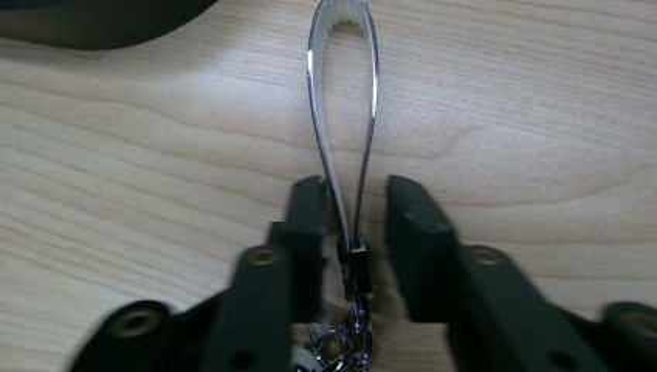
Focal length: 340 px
Question: How much is the distance from pixel x=264, y=233 to the strap at pixel x=319, y=109 in centimetres? Tell me briefly.
Answer: The distance separating pixel x=264, y=233 and the strap at pixel x=319, y=109 is roughly 4.6 centimetres.

Question: need distance pixel x=68, y=251 to pixel x=394, y=144
Answer in centimetres. Tell me briefly.
Answer: distance from pixel x=68, y=251 to pixel x=394, y=144 is roughly 12.6 centimetres

Question: Is the strap at pixel x=319, y=109 more than 5 centimetres from where the picture was taken?
Answer: yes

Question: Pixel x=372, y=351 is how far from the camera in centimetres? Tell me briefly.
Answer: The camera is separated from pixel x=372, y=351 by 10.5 centimetres.

Question: Camera-to-pixel x=459, y=202 range in centimetres? Tell me briefly.
Answer: Pixel x=459, y=202 sits 10.8 centimetres from the camera.

Question: the depth at pixel x=264, y=233 in centimetres? Tell me briefly.
Answer: In this image, the depth of pixel x=264, y=233 is roughly 11.6 centimetres.

Question: Pixel x=68, y=251 or pixel x=527, y=16: which one is farther away from the camera? Tell me briefly.
Answer: Of pixel x=68, y=251 and pixel x=527, y=16, the camera is farther from pixel x=68, y=251.

Question: Tell me the distance from the viewpoint to pixel x=394, y=144. Answer in centimetres. Tell me briefly.
Answer: The range from the camera to pixel x=394, y=144 is 11.0 centimetres.

